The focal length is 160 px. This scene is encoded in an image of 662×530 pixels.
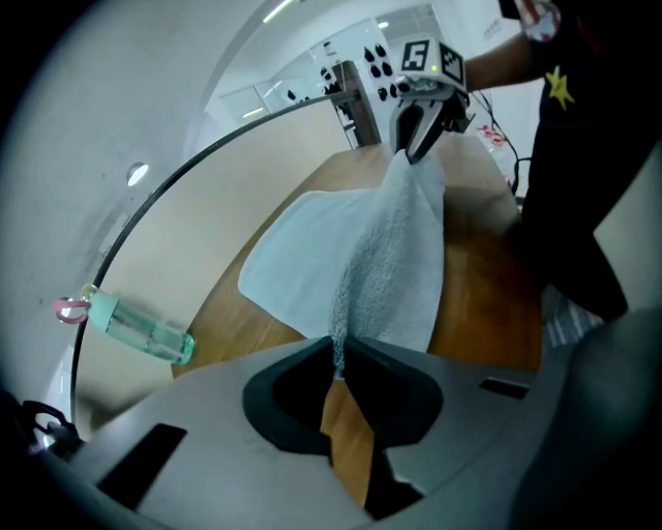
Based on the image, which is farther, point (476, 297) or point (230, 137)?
point (230, 137)

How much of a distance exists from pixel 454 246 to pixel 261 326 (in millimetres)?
303

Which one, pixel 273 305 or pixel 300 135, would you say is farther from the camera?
pixel 300 135

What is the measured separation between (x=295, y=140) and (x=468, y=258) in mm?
640

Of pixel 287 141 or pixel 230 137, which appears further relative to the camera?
pixel 287 141

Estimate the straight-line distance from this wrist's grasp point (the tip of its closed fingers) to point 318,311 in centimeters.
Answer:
9.5

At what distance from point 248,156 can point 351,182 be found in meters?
0.318

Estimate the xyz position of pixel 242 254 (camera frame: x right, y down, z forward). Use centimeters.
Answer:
(-25.5, -2.6, 39.8)

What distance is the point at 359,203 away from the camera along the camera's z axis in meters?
0.300

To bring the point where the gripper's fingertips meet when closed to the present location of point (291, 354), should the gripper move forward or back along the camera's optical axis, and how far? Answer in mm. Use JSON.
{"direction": "back", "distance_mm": 35}

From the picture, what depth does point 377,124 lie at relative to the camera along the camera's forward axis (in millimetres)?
1115

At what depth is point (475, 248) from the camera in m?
0.156

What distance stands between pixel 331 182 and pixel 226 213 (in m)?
0.315

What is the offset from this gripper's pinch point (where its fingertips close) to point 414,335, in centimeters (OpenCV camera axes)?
(6.8, 1.5, 2.0)

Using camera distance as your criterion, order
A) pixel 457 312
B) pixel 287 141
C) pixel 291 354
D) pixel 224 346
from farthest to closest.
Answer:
pixel 287 141 > pixel 224 346 > pixel 457 312 > pixel 291 354

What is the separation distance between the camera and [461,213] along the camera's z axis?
19.3 cm

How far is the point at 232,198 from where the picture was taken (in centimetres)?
37.2

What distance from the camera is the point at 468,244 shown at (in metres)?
0.164

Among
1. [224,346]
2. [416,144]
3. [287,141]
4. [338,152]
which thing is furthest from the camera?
[338,152]

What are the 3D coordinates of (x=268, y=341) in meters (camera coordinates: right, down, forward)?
(-0.096, 0.115, 0.206)

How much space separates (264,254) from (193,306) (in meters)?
0.260

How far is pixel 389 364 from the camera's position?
0.210ft

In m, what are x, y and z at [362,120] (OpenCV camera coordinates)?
(0.223, -1.116, 0.954)

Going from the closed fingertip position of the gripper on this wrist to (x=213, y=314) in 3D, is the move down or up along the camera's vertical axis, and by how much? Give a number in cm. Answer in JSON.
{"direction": "down", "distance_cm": 6.5}

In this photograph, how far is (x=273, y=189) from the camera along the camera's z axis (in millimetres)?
466

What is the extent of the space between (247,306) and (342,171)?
47.0cm

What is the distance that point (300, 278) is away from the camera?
0.246 metres
